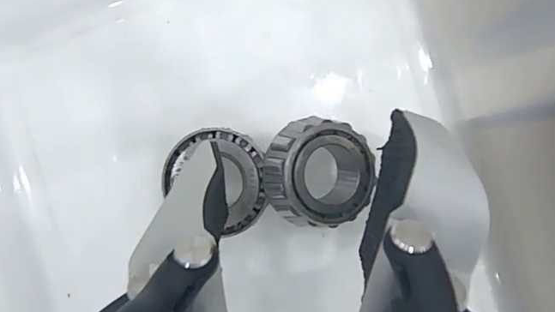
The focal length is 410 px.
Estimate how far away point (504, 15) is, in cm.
10.5
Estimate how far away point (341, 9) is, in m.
0.15
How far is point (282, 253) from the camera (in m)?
0.16
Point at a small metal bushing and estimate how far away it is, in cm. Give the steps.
Location: (290, 153)
Edges: (316, 225), (322, 119)
Size in pixels = √((322 - 316)² + (225 - 119)²) = 106 px
Physical size ≈ 3.5 cm
Distance from the camera = focal length · physical size / size in pixels = 410 · 3.5 / 106 = 13.5 cm
